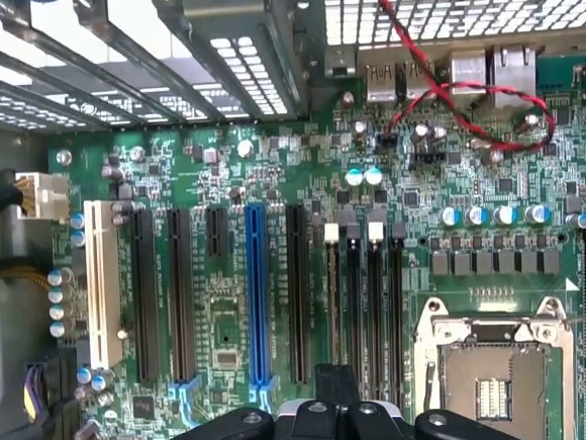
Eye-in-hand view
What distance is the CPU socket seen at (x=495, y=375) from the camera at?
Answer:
193 mm
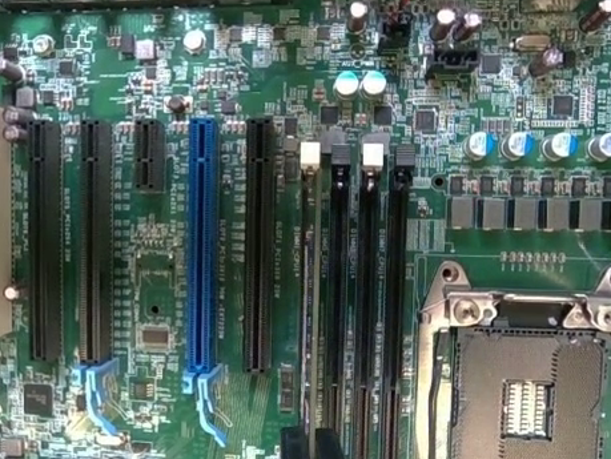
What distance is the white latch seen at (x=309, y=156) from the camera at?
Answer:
177 mm
